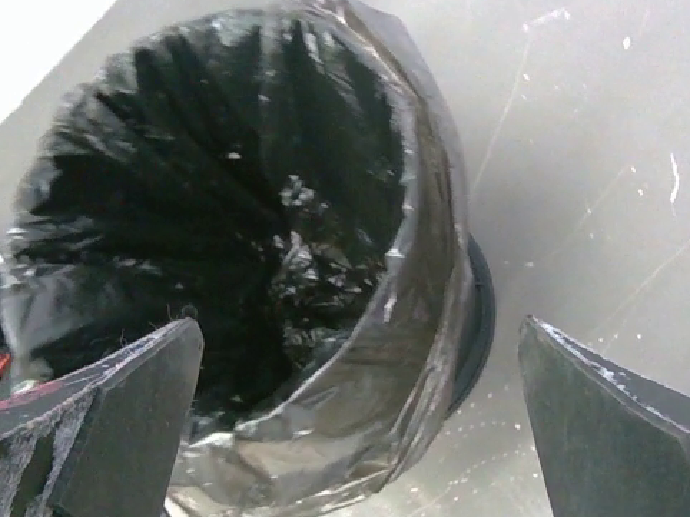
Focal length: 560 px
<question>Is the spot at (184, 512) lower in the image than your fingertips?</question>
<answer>yes</answer>
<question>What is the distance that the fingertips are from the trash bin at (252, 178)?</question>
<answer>26.8 cm</answer>
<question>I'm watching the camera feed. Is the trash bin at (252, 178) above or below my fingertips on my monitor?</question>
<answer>above</answer>
